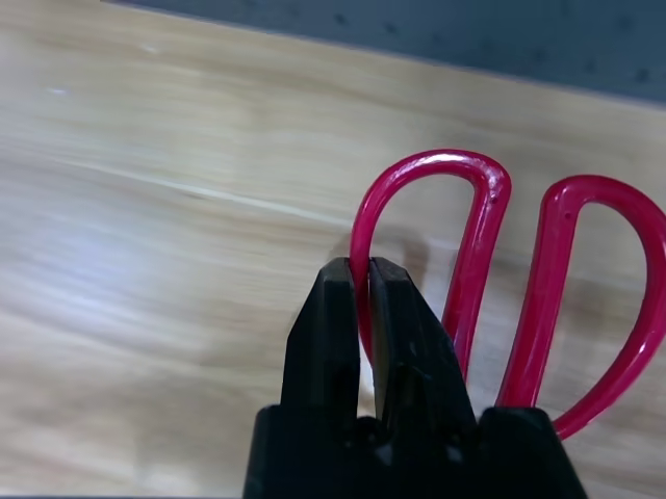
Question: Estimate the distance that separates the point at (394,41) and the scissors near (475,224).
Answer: 12.9 cm

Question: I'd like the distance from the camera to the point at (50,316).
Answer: 17.6 cm

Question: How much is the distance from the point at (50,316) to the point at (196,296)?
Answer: 6.3 cm

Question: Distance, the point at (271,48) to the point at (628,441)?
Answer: 24.2 cm

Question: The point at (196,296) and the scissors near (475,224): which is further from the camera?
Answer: the point at (196,296)

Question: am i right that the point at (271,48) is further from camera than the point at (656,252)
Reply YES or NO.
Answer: YES

